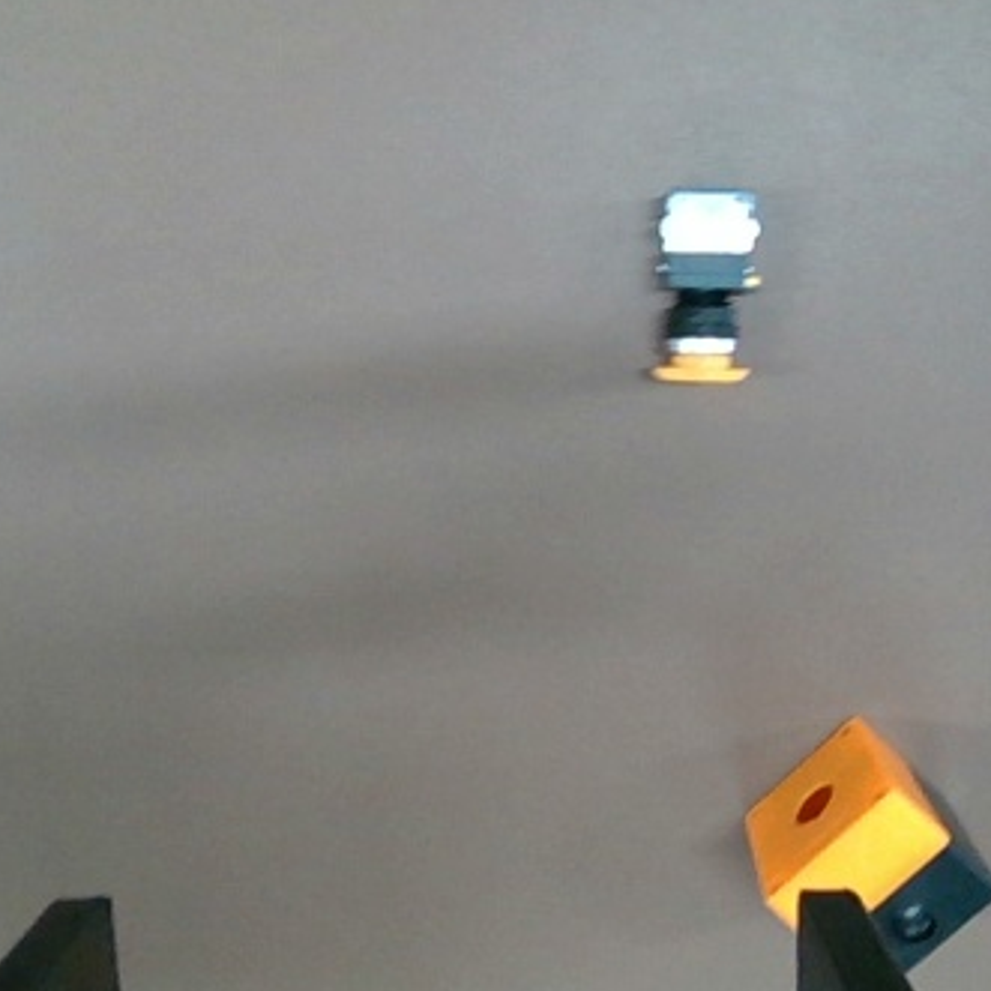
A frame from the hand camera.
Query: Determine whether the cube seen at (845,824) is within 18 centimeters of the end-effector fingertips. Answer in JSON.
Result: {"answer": false}
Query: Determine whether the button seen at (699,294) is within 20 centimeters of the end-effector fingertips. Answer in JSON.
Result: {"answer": false}
